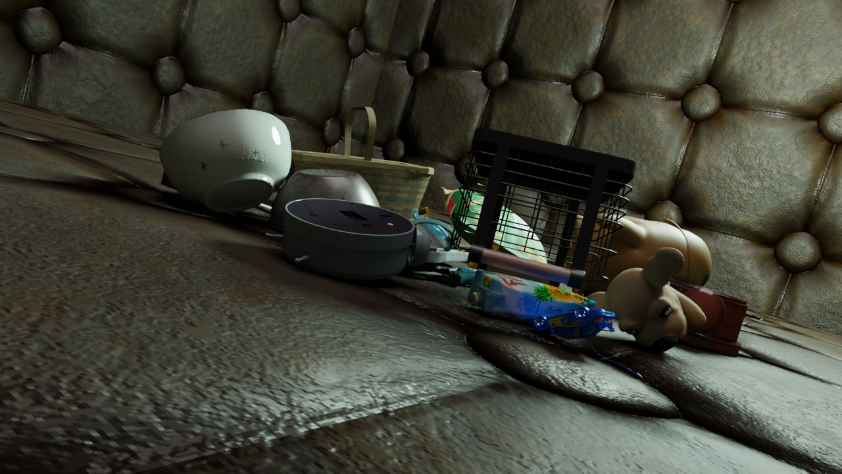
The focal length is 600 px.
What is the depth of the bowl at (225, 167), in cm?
72.1
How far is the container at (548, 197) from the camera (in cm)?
67.4
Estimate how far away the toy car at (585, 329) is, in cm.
51.3
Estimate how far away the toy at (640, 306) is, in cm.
64.6
